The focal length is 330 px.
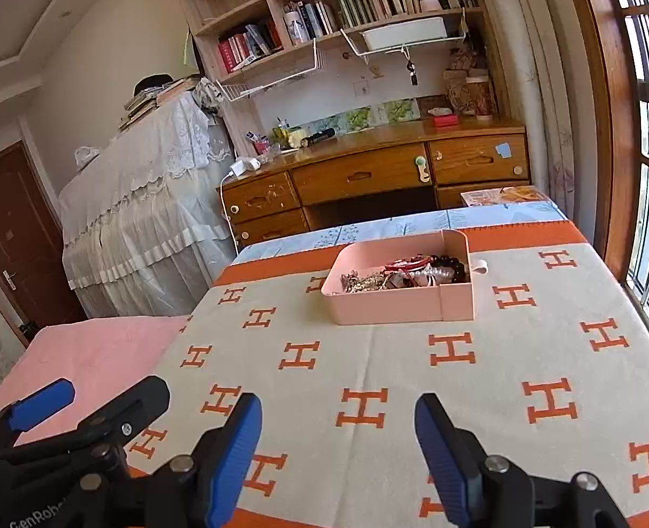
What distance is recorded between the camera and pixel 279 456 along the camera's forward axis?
26.0 centimetres

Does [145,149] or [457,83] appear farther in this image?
[145,149]

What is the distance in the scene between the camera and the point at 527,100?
783 millimetres

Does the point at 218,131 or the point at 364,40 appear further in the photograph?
the point at 218,131

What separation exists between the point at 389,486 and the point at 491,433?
94 millimetres

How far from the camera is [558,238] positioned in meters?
0.404

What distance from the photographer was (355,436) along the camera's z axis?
25.7 cm

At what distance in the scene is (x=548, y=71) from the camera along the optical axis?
0.685 metres

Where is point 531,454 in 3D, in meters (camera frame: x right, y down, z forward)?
(0.160, 0.140, 0.182)

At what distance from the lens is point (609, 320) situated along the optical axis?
9.91 inches

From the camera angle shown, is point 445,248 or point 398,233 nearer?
point 445,248

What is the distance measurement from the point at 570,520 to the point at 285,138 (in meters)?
1.665

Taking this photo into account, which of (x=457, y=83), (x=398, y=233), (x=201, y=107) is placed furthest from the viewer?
(x=201, y=107)

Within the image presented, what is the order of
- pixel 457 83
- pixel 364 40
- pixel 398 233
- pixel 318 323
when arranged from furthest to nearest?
pixel 457 83, pixel 364 40, pixel 398 233, pixel 318 323

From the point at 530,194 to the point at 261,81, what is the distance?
52.74 inches

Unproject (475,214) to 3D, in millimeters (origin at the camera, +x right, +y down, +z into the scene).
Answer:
(272, -97, 548)

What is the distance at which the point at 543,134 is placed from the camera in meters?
0.818

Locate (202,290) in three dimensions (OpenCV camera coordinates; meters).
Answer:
(-0.592, 0.114, 1.505)

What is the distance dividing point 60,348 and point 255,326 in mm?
1195

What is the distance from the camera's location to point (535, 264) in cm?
37.6

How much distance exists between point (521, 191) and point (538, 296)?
63.6cm

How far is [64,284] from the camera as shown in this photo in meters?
2.048

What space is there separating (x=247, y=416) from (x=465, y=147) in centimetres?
106.6
